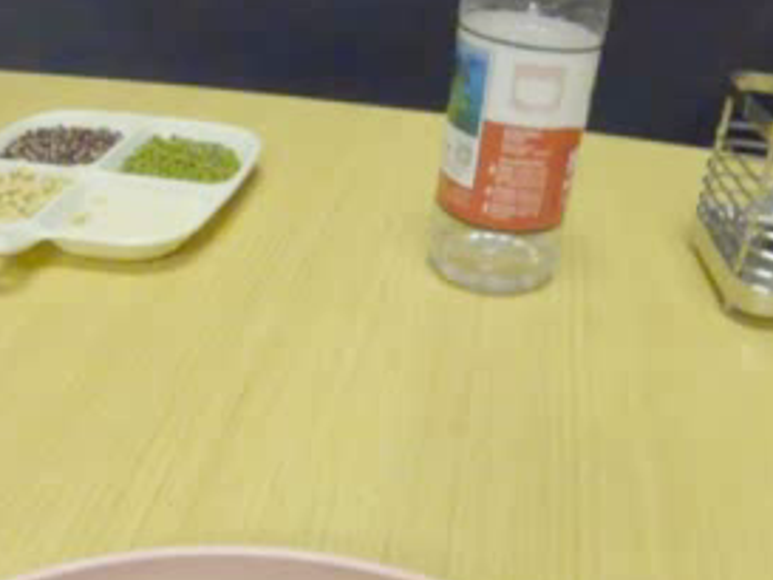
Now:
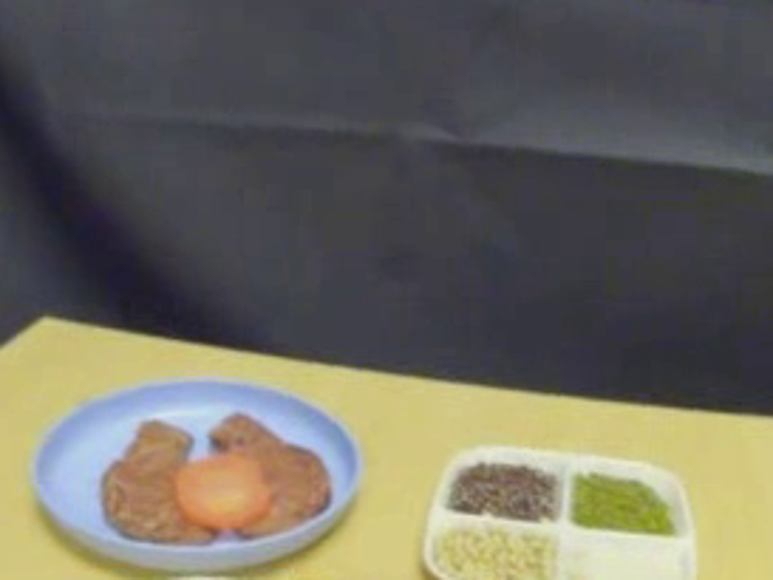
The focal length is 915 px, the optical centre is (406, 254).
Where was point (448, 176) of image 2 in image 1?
out of view
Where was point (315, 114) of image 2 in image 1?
out of view
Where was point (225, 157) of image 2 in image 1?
out of view
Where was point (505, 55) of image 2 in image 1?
out of view
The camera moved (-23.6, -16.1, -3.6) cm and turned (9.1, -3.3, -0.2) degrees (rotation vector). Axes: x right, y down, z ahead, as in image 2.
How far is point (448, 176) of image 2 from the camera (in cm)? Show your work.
Same point in image 1: out of view, so can't triangulate
Estimated depth: about 77.8 cm
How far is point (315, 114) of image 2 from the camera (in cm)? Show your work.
Same point in image 1: out of view, so can't triangulate
Estimated depth: about 77.2 cm
